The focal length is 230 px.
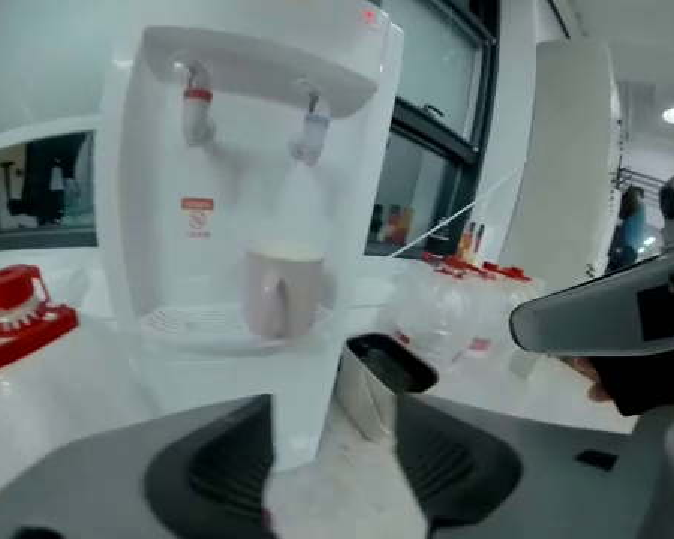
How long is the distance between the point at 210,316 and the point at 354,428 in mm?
550

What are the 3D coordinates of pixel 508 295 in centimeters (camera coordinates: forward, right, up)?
(72.1, 63.5, -8.7)

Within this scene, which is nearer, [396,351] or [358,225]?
[358,225]

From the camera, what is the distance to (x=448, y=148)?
3.481 feet

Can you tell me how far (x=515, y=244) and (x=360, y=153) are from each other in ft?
3.81

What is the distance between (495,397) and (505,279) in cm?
50.8

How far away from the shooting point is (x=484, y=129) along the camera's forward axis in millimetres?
1068

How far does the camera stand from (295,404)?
342 mm

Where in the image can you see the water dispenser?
[256, 129]

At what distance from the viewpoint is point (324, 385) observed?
1.160 feet

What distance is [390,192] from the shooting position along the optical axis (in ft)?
4.49

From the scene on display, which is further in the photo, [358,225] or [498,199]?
[498,199]

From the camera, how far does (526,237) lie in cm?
94.8

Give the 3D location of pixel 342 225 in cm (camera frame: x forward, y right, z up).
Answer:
(28.0, 0.7, 5.5)

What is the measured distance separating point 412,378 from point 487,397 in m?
0.46

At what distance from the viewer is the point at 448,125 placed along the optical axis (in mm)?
1050

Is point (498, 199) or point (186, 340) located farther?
point (498, 199)

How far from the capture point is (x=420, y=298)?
675 millimetres
